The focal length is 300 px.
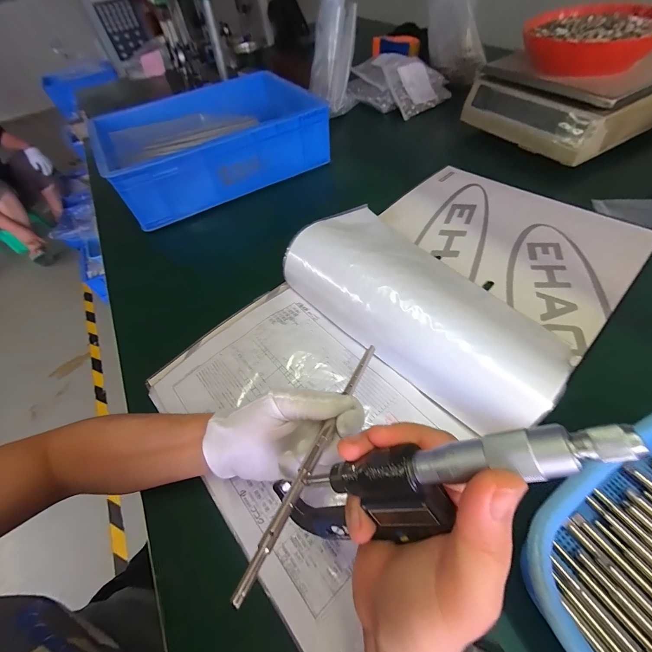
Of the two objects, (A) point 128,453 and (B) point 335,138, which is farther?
(B) point 335,138

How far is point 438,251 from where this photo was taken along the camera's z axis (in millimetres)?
441

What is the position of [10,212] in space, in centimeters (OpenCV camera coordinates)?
(-130.7, -46.9, 123.2)

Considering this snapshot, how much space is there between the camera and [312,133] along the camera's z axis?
55.6cm

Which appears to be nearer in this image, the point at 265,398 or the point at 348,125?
the point at 265,398

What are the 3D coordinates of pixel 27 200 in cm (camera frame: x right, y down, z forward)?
(-136.6, -57.6, 136.1)

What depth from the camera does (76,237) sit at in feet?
4.576

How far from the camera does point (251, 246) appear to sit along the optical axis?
0.651 m

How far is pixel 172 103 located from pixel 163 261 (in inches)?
12.18

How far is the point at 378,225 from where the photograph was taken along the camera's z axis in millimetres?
401

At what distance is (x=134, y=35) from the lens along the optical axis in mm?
1668

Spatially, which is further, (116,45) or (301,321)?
(116,45)

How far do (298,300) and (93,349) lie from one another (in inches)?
47.05

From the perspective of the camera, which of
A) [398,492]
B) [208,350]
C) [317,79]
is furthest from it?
[317,79]

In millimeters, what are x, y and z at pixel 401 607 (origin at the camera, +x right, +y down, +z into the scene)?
(33, 122, 129)

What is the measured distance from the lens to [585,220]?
0.440 metres

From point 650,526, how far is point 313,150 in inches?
26.15

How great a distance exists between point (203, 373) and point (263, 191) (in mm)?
403

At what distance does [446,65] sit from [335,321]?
75.0 centimetres

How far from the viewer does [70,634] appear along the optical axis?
197 mm

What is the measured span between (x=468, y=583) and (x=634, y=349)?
20.14 inches

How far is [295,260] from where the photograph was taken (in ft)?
1.236

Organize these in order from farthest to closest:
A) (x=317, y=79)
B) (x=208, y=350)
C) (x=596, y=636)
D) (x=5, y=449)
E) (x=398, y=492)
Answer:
1. (x=317, y=79)
2. (x=208, y=350)
3. (x=5, y=449)
4. (x=596, y=636)
5. (x=398, y=492)
